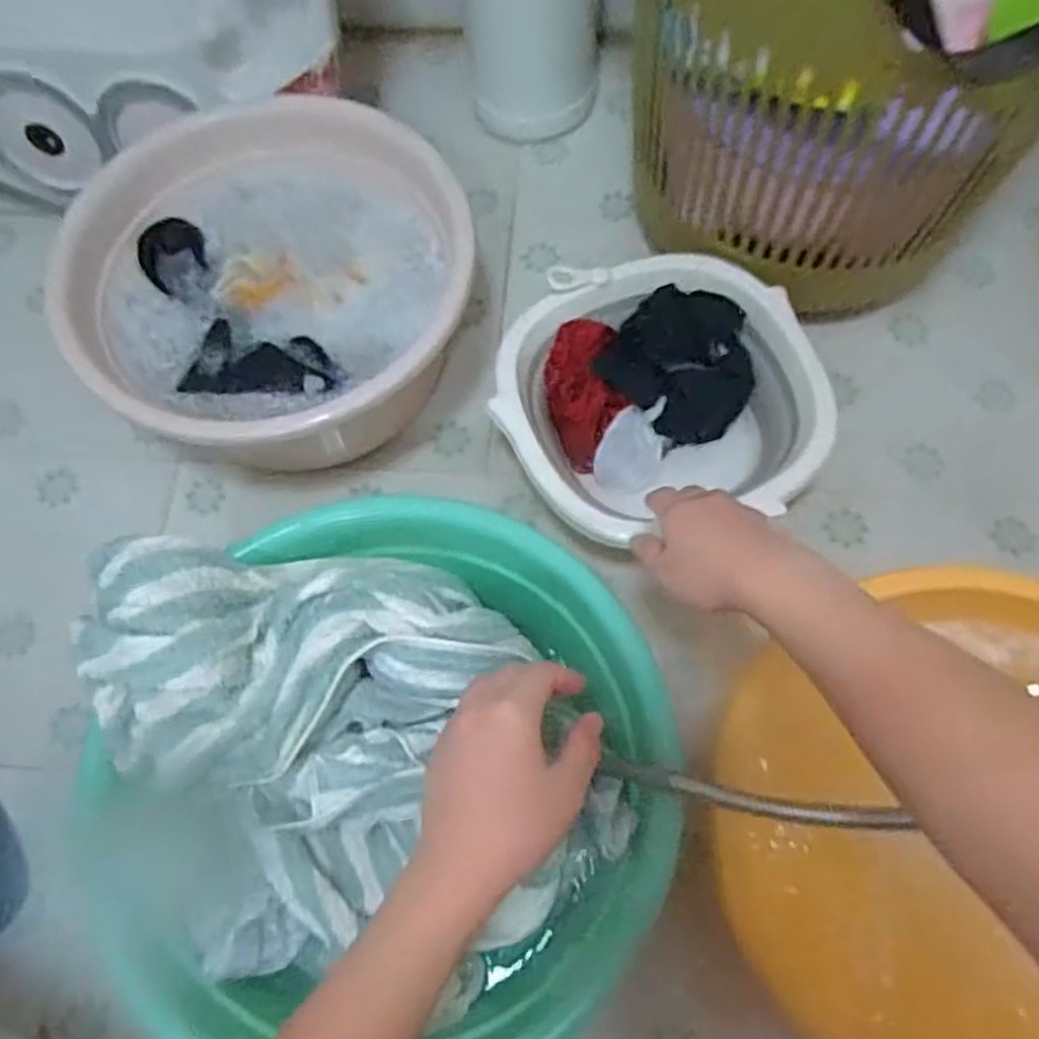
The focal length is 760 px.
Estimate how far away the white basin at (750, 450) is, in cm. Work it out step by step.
Opposite edges: (487, 404), (837, 404)
Real size ≈ 31.1 cm
Size in the image = 837 - 487 = 350 px
Depth = focal length × real size / size in the image = 760 × 31.1 / 350 = 67.5 cm
